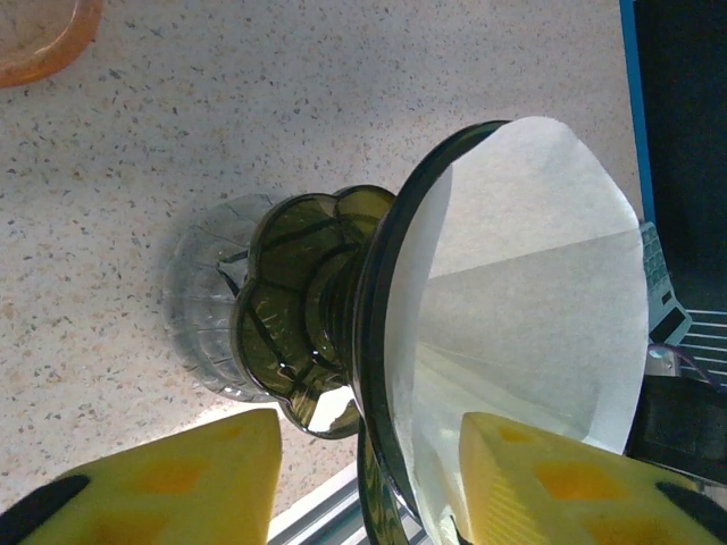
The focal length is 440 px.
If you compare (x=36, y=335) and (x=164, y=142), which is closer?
(x=36, y=335)

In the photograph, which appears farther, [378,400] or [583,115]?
[583,115]

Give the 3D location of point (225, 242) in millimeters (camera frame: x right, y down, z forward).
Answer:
(-75, -16, 240)

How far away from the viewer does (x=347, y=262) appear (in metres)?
0.15

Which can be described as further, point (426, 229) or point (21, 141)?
point (21, 141)

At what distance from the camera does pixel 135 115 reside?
0.697 feet

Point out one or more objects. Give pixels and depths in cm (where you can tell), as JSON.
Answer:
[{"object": "white paper filter", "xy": [534, 285], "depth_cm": 14.2}, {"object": "green glass dripper", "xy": [301, 308]}]

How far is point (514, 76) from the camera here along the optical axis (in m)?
0.40

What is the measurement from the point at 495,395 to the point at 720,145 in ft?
1.97

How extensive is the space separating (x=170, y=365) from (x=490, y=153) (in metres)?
0.19

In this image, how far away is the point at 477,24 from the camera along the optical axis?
36.6cm

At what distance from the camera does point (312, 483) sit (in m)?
0.28

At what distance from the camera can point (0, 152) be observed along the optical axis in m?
0.18

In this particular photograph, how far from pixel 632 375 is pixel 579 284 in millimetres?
32

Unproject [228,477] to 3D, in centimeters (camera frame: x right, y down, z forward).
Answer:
(-2.0, 3.0, 6.4)

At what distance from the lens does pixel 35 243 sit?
0.19m

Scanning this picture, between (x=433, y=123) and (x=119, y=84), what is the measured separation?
21.4 centimetres

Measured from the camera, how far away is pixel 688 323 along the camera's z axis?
1.864 ft
